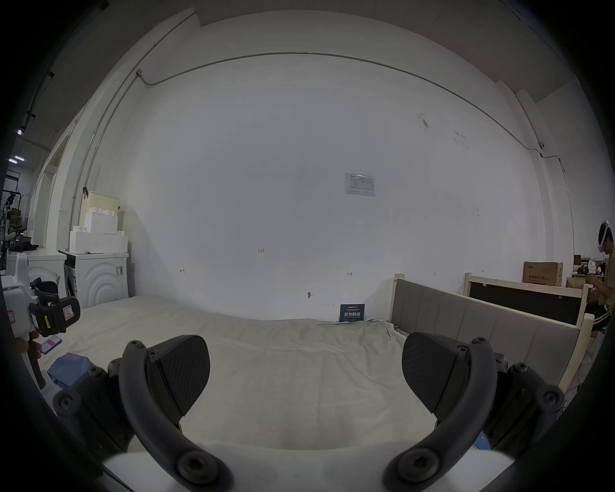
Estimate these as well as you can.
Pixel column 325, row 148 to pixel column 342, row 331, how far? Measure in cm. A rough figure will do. Around 125cm
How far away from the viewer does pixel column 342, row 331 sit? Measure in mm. Around 982mm
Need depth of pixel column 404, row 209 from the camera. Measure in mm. Around 1242mm
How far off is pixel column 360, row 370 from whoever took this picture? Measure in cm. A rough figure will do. Around 58cm
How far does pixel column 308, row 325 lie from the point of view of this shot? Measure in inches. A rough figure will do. Around 42in
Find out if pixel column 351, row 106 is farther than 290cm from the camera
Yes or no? No
